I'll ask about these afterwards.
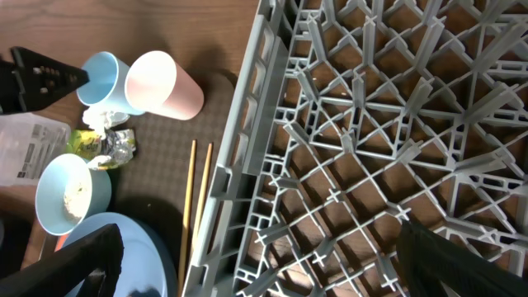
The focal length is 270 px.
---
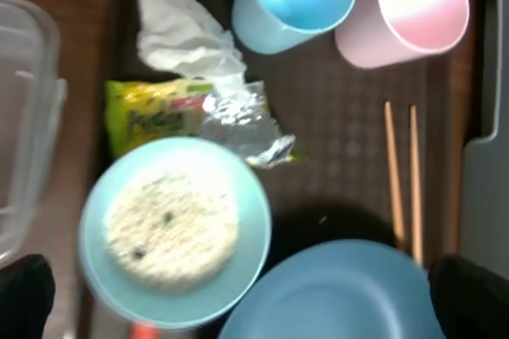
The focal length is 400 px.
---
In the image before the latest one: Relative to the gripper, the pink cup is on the left.
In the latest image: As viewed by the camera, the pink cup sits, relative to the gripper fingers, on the right.
